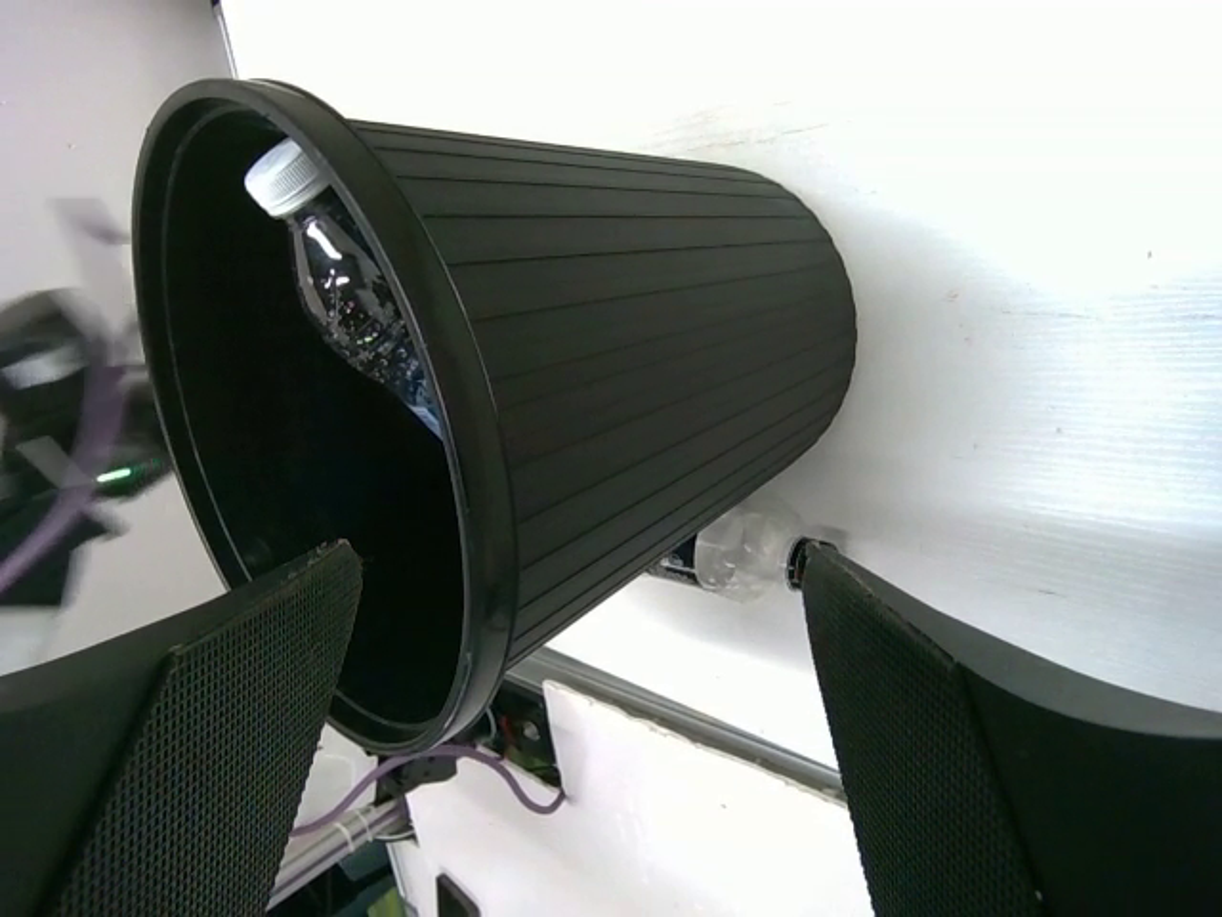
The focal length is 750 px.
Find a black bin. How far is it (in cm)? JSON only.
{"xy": [634, 325], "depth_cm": 25.7}
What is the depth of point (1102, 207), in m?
0.300
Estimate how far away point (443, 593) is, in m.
0.365
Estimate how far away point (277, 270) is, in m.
0.342
